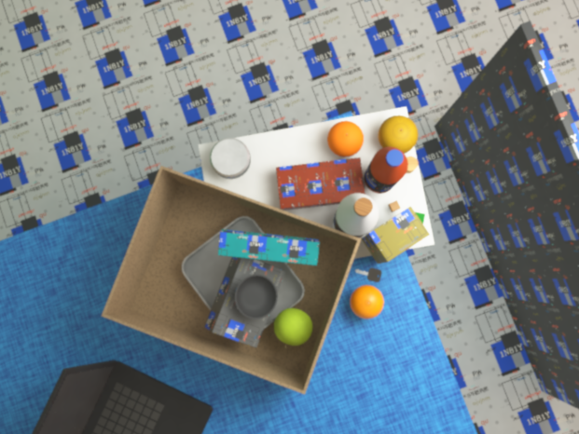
Checking: how far is the bowl at (x=255, y=296) from my camera right now, in m? Digits only.
=> 1.18
Next, the distance between the box at (x=395, y=236) and the surface at (x=160, y=290). I need it in m. Digits only.
=> 0.51
For this photo, is the surface at (x=40, y=84) or the can at (x=230, y=158) closer to the camera?
=> can at (x=230, y=158)
Camera distance of the box at (x=395, y=236), in m? Digits only.
=> 1.13
If you stretched a string from the bowl at (x=255, y=296) straight to the can at (x=230, y=158), how long would it be, in m? Digits only.
=> 0.30
Compare the depth of the surface at (x=354, y=109) and the surface at (x=160, y=290); which is closer to the camera?
=> surface at (x=160, y=290)
Estimate the distance from the camera to the surface at (x=275, y=221). I need it in m. Digits only.
=> 1.30
